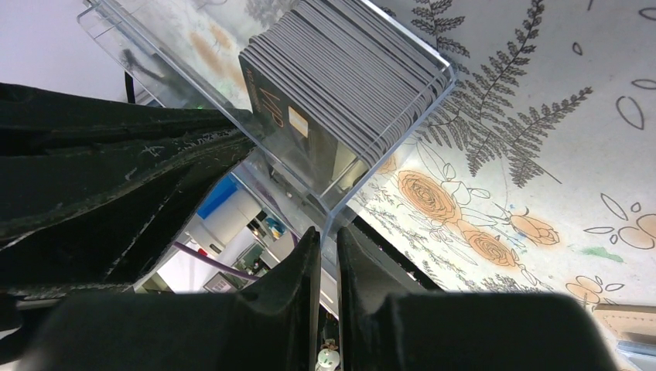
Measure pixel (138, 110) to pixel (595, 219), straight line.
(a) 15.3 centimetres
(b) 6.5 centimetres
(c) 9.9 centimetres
a
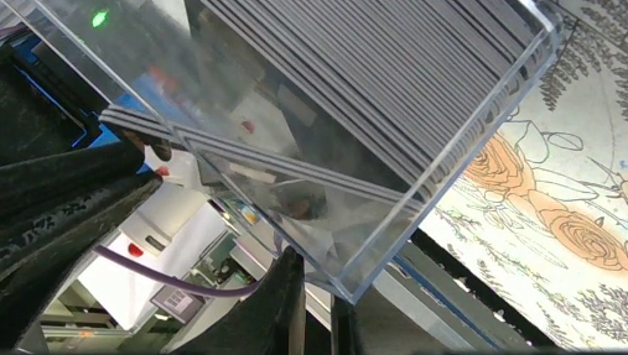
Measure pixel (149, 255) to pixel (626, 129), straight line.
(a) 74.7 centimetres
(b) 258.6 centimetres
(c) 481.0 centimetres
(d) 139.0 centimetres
a
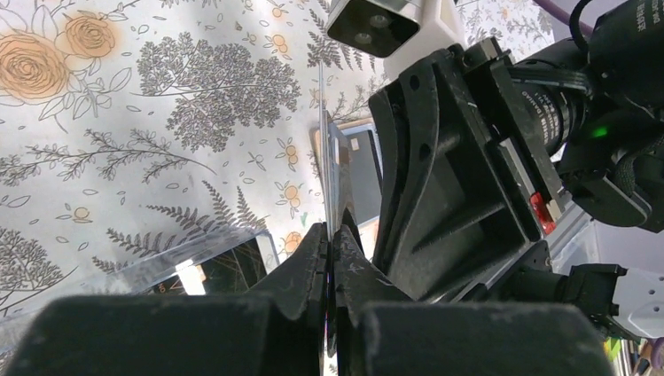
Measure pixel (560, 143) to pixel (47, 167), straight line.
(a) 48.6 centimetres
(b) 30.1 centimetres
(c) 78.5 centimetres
b
